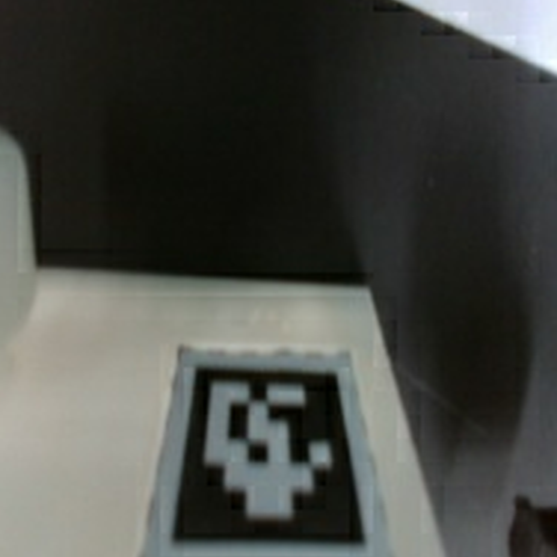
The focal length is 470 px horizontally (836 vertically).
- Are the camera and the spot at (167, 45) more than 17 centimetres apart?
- No
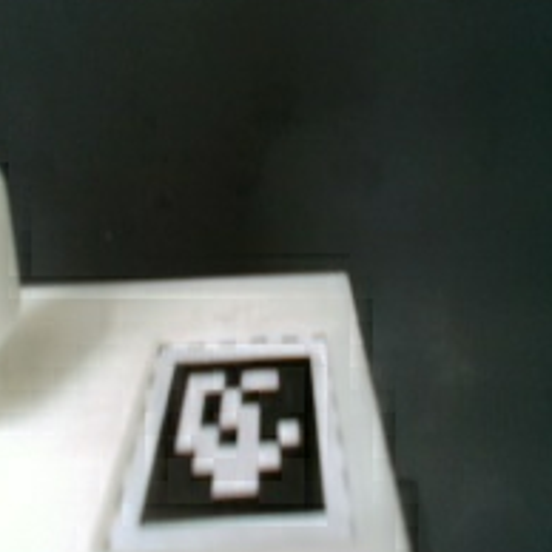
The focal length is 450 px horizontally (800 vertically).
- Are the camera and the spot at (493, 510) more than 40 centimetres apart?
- No
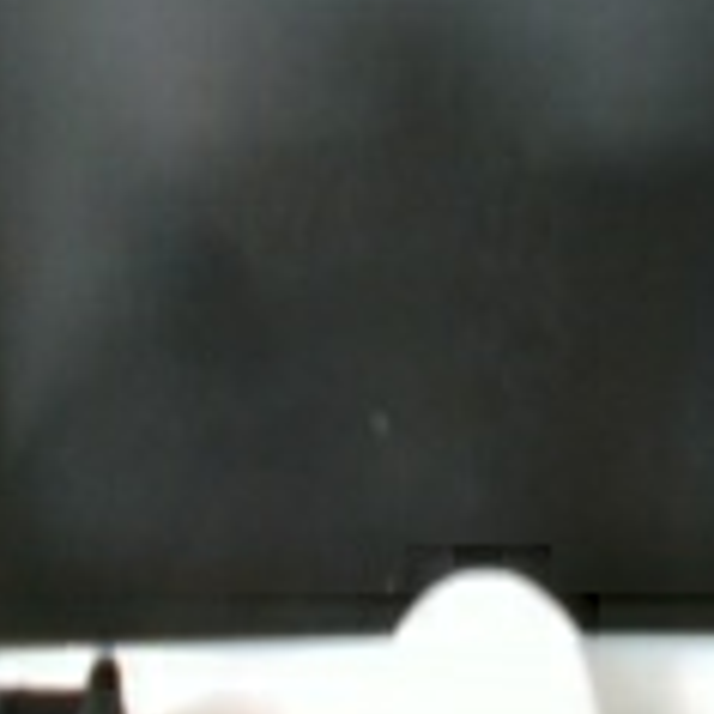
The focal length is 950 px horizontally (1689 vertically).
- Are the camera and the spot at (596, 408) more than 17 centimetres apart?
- No
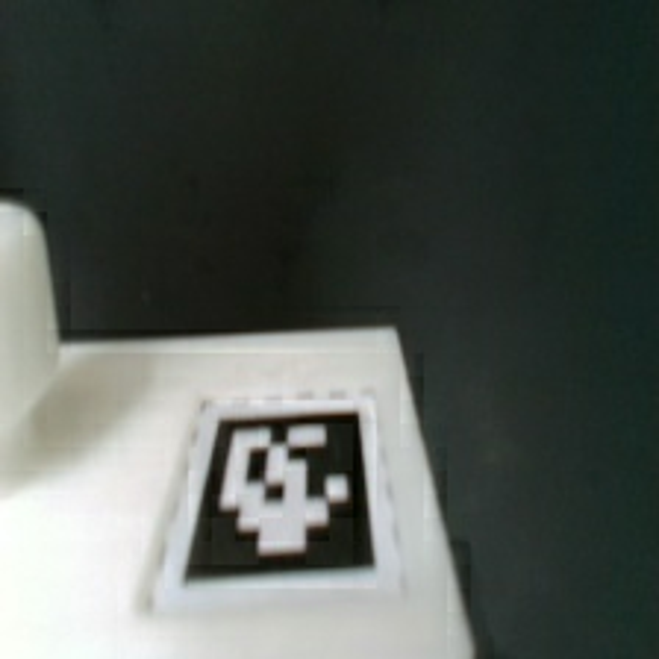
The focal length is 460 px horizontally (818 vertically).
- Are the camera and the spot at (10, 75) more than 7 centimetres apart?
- Yes
